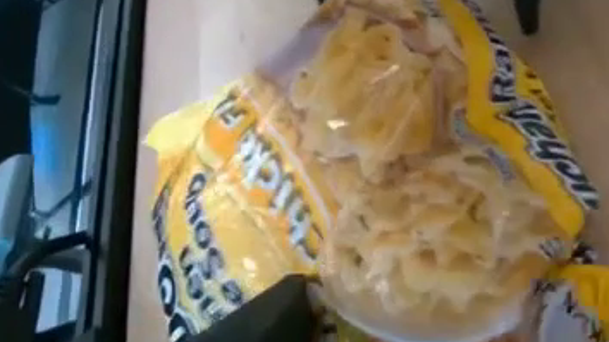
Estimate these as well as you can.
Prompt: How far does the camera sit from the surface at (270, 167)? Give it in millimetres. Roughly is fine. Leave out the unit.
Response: 117

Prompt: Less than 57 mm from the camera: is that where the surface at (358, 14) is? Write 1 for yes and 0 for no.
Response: 0

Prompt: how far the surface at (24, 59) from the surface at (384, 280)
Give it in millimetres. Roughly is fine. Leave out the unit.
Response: 3226

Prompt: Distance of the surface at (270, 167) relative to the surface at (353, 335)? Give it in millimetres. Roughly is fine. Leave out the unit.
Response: 40

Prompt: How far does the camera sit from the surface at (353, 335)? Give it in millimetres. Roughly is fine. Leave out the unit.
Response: 91

